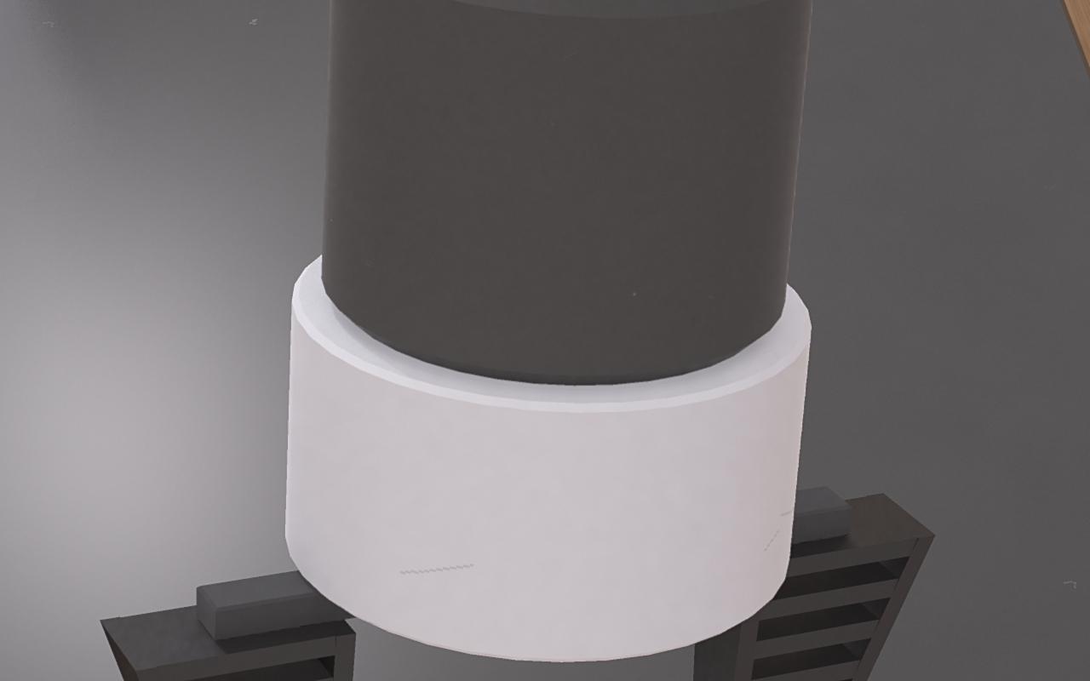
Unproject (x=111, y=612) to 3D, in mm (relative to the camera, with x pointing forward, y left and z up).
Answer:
(756, 101, -63)

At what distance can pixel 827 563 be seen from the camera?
1.837 ft

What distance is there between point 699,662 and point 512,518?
0.091 meters

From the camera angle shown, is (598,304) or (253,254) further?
(253,254)

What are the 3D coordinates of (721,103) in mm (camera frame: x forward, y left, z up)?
(481, -26, 35)

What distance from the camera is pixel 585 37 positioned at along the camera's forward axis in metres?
0.469

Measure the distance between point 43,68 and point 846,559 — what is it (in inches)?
14.19

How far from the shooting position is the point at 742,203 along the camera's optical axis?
49.1 cm

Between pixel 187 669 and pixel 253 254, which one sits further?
pixel 253 254

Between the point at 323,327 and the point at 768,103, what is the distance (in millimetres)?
79

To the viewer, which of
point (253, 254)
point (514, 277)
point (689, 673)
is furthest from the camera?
point (253, 254)

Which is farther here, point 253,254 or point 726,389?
point 253,254

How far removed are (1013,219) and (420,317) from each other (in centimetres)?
36.1

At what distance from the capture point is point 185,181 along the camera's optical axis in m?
0.830

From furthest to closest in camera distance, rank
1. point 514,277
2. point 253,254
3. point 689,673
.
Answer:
point 253,254
point 689,673
point 514,277

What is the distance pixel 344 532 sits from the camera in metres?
0.510

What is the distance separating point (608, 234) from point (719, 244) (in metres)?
0.019

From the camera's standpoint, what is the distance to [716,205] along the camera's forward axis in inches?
19.19

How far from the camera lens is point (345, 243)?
0.503 m

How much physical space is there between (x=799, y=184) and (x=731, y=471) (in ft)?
1.100

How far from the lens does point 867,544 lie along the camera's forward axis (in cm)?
56.3

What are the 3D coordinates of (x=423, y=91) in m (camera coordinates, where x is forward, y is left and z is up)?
(0.479, 0.018, 0.037)

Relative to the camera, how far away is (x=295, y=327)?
1.693 feet
